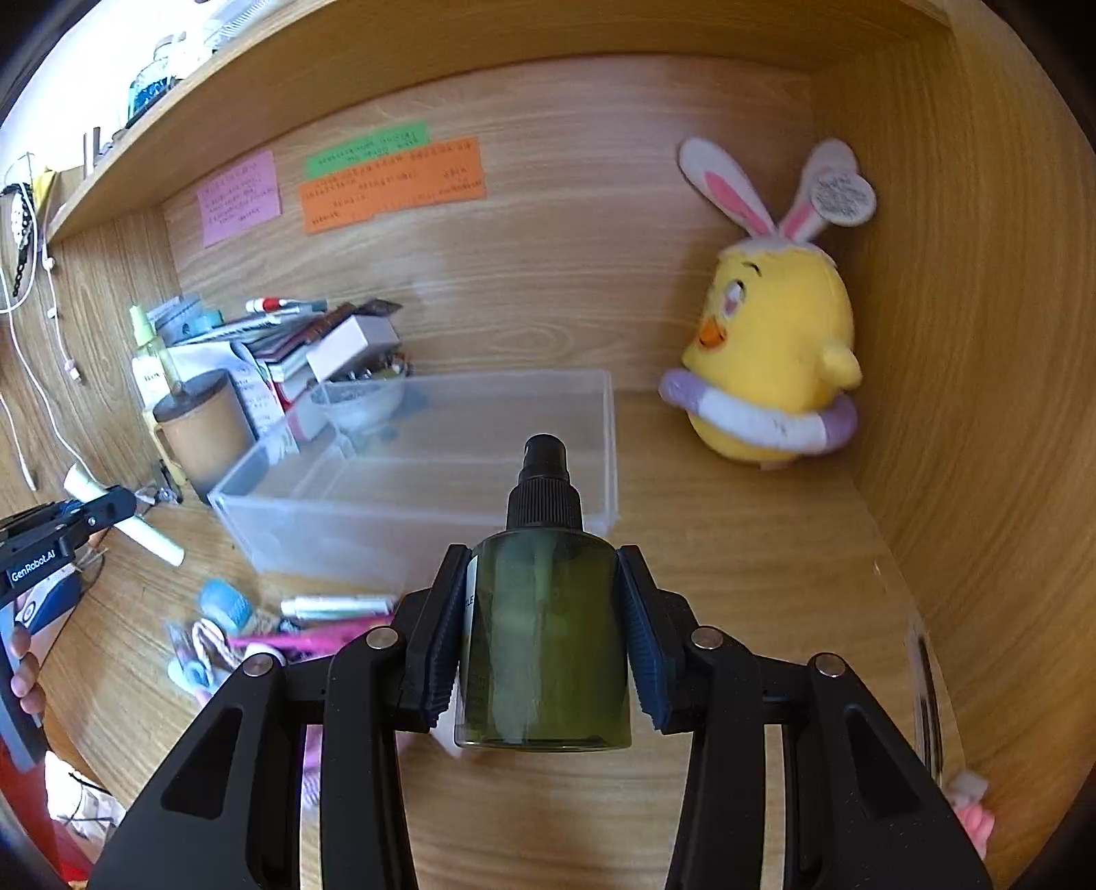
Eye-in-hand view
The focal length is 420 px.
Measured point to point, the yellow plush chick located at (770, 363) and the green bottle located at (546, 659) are 244 mm apart.
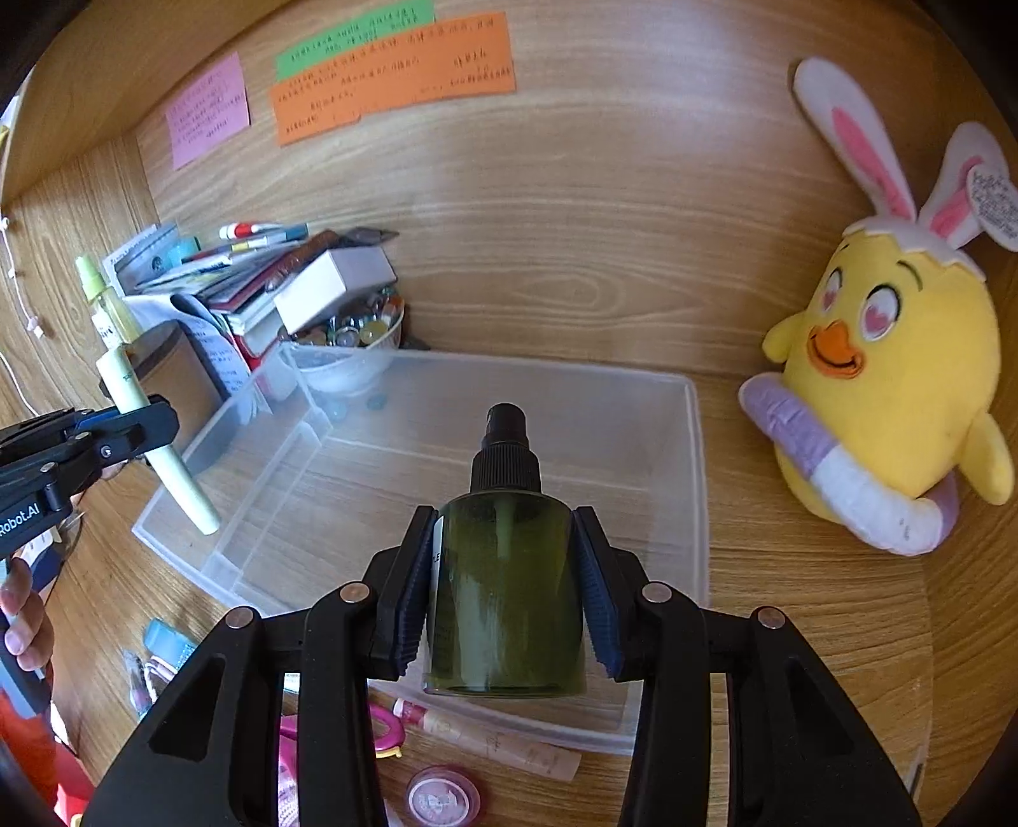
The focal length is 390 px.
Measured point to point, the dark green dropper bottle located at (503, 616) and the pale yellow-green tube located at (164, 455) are 172 mm apart.
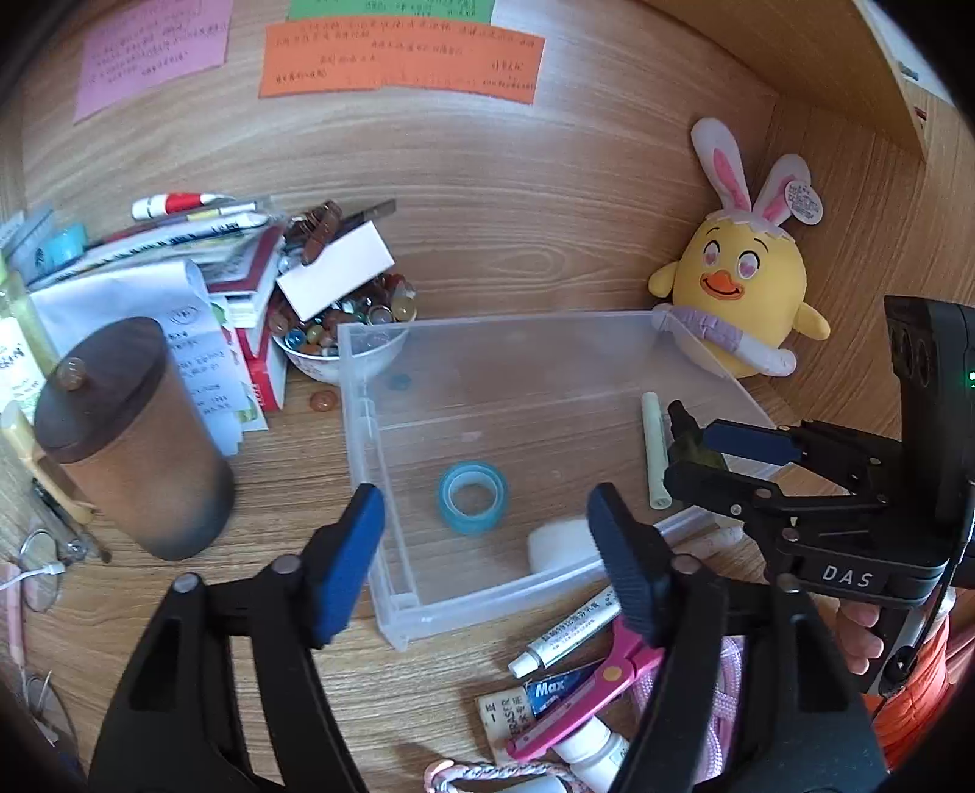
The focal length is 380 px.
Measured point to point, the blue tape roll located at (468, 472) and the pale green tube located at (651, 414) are 152 mm apart.
